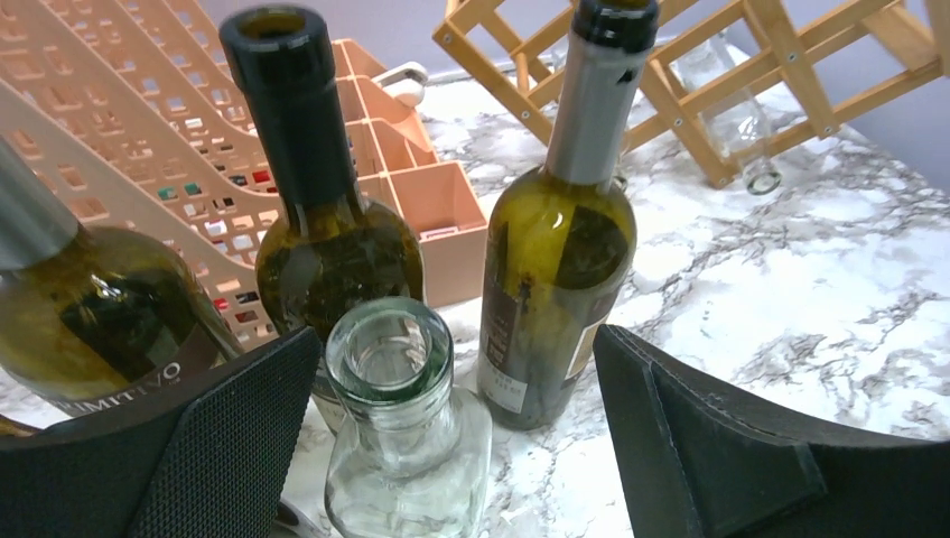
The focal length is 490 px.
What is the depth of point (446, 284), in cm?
40.9
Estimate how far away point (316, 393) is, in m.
0.25
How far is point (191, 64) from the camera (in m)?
0.43
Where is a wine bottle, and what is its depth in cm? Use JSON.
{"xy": [562, 224], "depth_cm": 21.3}
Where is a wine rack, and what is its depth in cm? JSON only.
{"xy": [793, 47], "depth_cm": 41.8}
